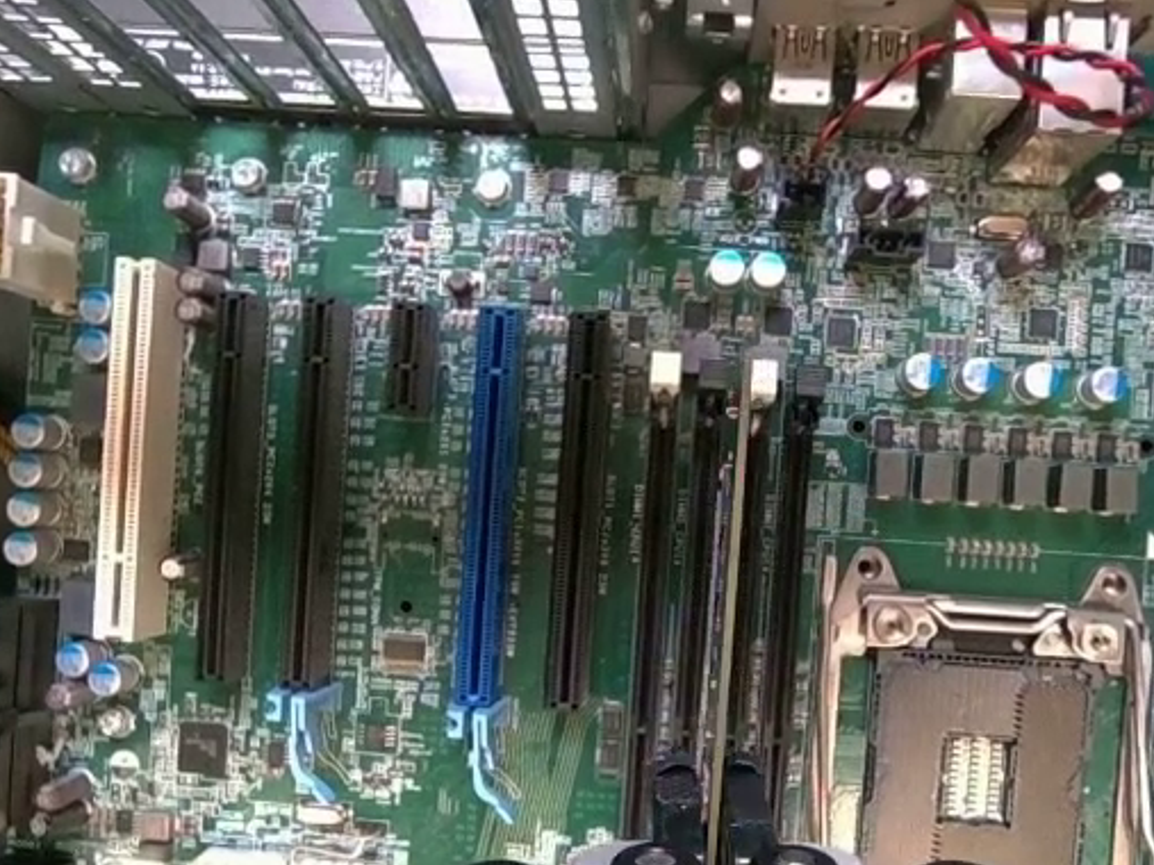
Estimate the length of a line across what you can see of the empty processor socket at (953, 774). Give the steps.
True span: about 4.8 cm
Edges: (870, 767), (1080, 785)
Span in the image = sqrt((1080 - 870)^2 + (785 - 767)^2) = 211 px
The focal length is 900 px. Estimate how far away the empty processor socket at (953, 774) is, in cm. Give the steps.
Depth = focal length * true span / span in the image = 900 * 4.8 / 211 = 20.5 cm
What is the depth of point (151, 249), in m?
0.211
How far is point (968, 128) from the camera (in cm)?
19.3
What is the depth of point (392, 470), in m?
0.211
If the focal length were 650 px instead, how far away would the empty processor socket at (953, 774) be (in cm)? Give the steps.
Depth = focal length * true span / span in the image = 650 * 4.8 / 211 = 14.8 cm
